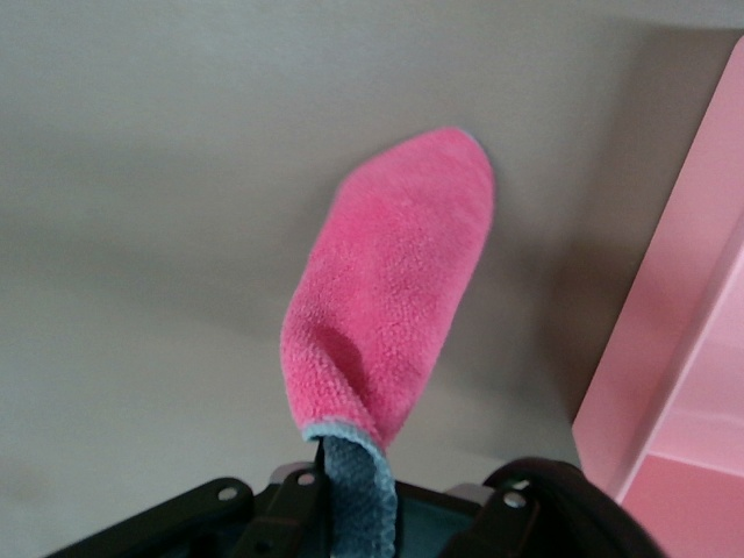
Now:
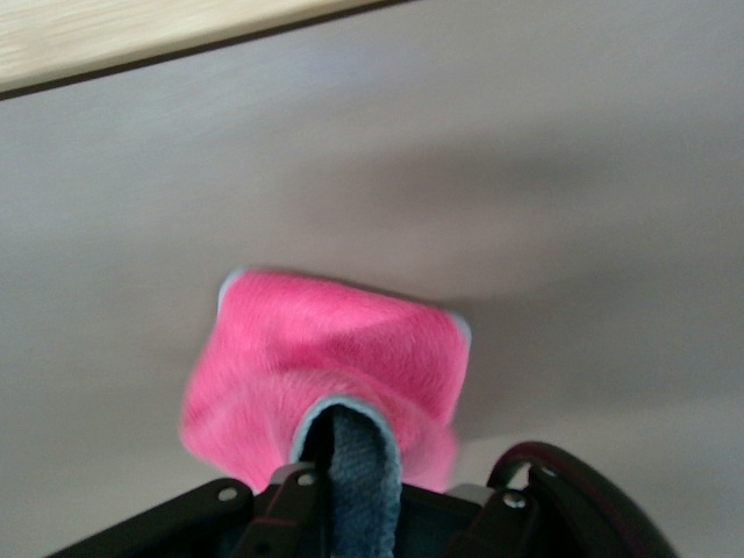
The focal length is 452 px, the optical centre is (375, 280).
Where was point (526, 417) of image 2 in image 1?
[237, 249]
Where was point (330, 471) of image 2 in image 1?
on the gripper
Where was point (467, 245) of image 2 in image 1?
[223, 112]
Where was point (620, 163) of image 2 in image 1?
[323, 94]
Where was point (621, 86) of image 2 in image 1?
[332, 45]
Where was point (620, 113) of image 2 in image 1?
[329, 62]
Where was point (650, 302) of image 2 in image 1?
[327, 198]
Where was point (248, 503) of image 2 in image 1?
on the gripper
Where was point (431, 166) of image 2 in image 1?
[213, 51]
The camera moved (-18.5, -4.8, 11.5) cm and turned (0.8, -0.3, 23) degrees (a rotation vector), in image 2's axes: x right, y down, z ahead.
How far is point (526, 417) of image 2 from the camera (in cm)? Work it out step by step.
In image 1: (237, 249)
Lens distortion: small
With the camera's turn undone = (237, 249) rotated by (-0.8, 0.3, -23) degrees = (240, 311)
Parallax in x = 240 - 526 = -286 px
Pixels from centre = 240 - 375 = -135 px
Depth = (focal length × move right - pixels from centre × move ahead) / parallax = (452 × (-18.5) - (-135) × 11.5) / (-286) = (-8362 - (-1552.5)) / (-286) = -6809.5 / (-286) = 23.8 cm
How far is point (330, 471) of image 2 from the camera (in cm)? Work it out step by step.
In image 1: it moves with the camera, so can't triangulate
Depth ≈ 12.4 cm
